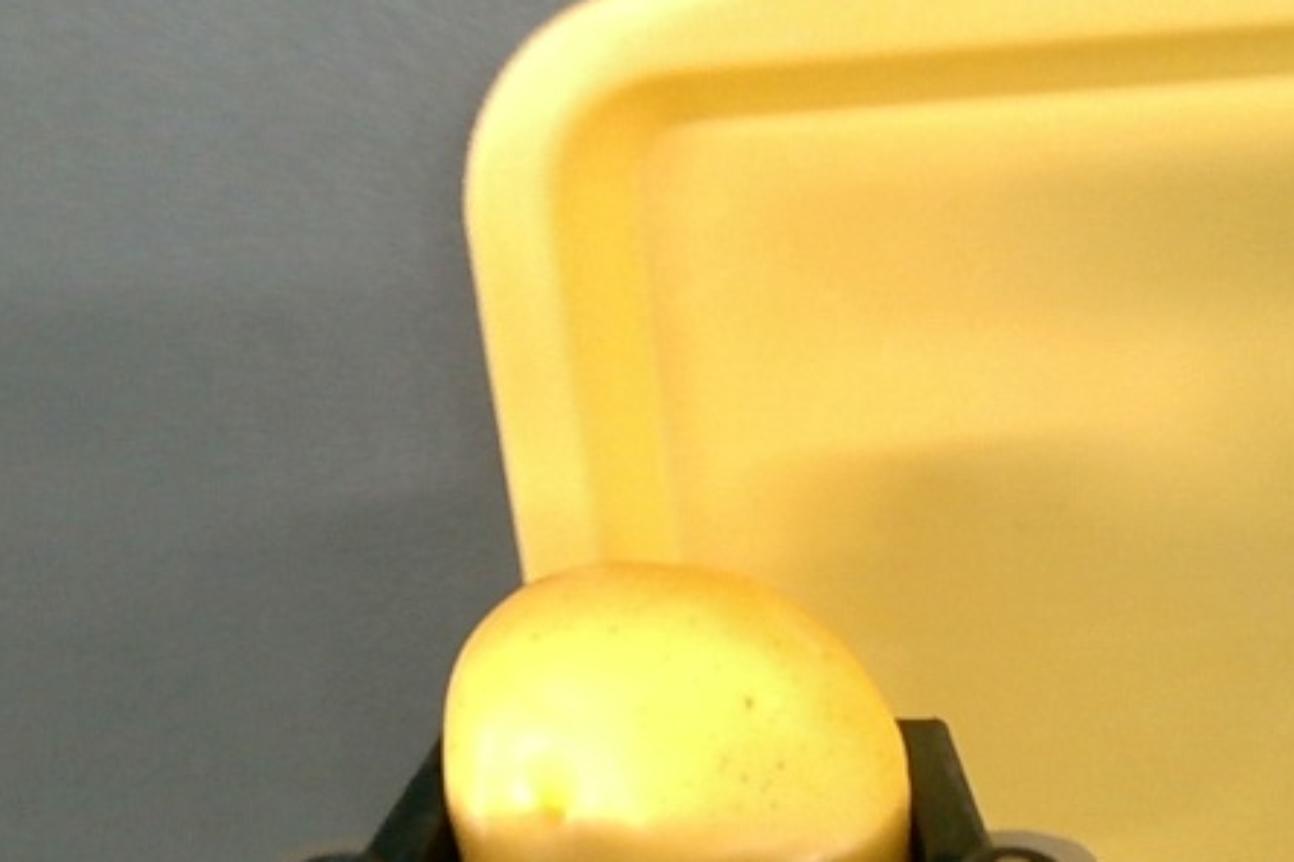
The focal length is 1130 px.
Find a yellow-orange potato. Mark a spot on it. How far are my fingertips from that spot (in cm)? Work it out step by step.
Where the fingertips would meet: pixel (701, 823), depth ≈ 16.4 cm
Yellow-orange potato: pixel (674, 750), depth ≈ 11.8 cm
Forward = object depth − fingertip depth = 11.8 − 16.4 = -4.6 cm
Right of the fingertips ≈ 0.0 cm
Down from the fingertips ≈ -2.5 cm
Total distance = √(forward² + right² + down²) = √((-4.6)² + 0.0² + (-2.5)²) = 5.2 cm
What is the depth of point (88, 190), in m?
0.221
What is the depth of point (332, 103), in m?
0.214
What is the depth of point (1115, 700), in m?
0.241
